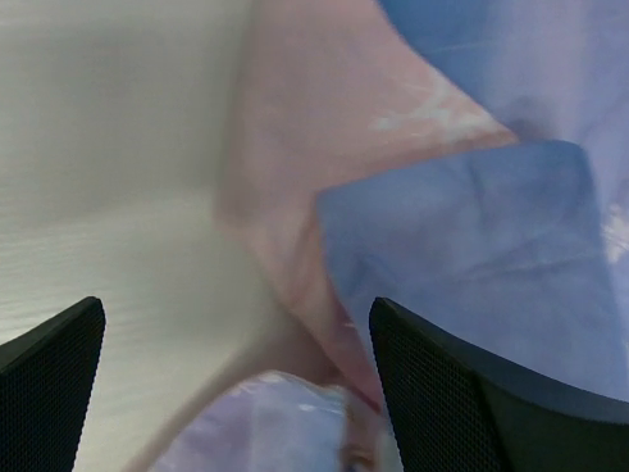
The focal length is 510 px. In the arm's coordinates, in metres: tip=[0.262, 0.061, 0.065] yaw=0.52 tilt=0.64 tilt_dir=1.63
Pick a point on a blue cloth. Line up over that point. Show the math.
Blue cloth: at (479, 239)
Spot straight below the gripper: (192, 260)
Error right in the image ≈ 0.108 m
Error up in the image ≈ 0.010 m
Image right, in the arm's axes = (cos(yaw), sin(yaw)) = (cos(0.52), sin(0.52)) = (0.868, 0.497)
Image up, in the arm's axes = (-sin(yaw), cos(yaw)) = (-0.497, 0.868)
Move = error right * image right + error up * image up = 0.108 * (0.868, 0.497) + 0.010 * (-0.497, 0.868) = (0.089, 0.062) m
Goal = tip + move = (0.262, 0.061) + (0.089, 0.062) = (0.351, 0.123) m
Length of the move = sqrt(0.089^2 + 0.062^2) = 0.108 m
Lined up before moving (within 0.02 m)? 0.108 >= 0.02, so no
